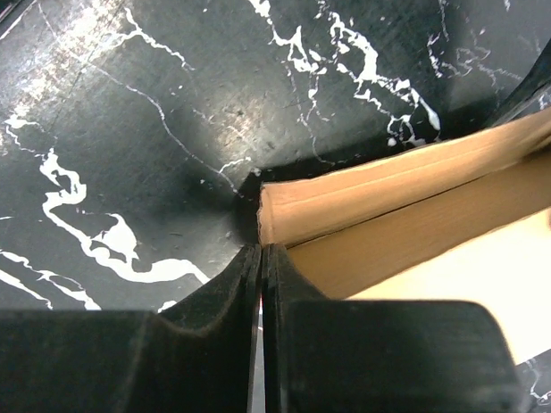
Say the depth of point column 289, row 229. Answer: 6.5 in.
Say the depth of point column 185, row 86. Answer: 5.8 in.
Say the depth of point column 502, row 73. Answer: 7.4 in.
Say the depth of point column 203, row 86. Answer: 5.9 in.
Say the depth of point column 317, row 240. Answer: 6.7 in.
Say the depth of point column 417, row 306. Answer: 1.4 in.
